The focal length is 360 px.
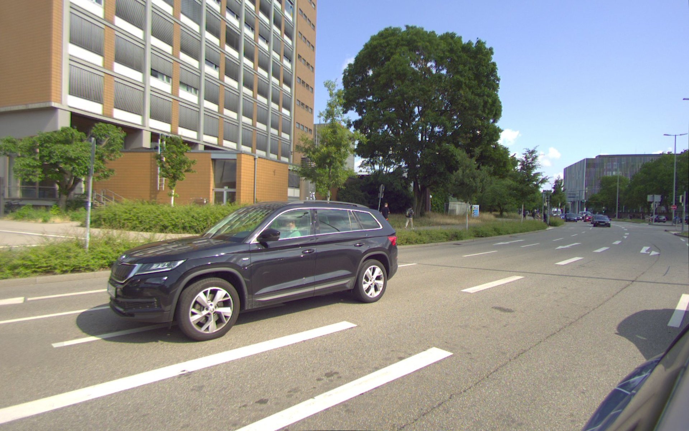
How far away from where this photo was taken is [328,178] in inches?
541

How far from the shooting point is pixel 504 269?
9.68 m

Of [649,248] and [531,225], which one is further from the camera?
[531,225]

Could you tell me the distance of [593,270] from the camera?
9.60 metres

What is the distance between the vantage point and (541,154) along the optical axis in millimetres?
29525

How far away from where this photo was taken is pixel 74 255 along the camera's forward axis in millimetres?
8118

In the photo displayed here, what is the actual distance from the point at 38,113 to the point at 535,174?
126ft

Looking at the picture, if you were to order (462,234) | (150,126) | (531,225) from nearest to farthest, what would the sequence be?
(462,234), (531,225), (150,126)

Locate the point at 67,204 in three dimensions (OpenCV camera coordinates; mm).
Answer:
(-19267, -437, 25225)

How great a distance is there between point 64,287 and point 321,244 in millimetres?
5411

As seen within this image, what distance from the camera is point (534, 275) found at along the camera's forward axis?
874 cm

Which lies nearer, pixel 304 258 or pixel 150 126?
pixel 304 258

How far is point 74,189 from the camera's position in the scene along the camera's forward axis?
25976 millimetres

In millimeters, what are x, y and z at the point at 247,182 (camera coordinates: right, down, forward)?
(-6765, -2000, 26022)

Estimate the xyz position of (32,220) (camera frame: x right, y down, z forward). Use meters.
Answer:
(-18.45, 0.53, 21.41)

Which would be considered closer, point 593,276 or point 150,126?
point 593,276

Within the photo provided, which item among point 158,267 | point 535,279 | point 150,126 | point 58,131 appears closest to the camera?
point 158,267

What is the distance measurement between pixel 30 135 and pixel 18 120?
72.0 inches

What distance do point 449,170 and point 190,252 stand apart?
30.5m

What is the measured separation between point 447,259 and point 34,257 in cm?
1088

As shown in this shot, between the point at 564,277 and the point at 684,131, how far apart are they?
59.8 meters

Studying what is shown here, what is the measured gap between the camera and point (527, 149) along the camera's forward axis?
3063 cm

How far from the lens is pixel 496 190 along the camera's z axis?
64.1 meters
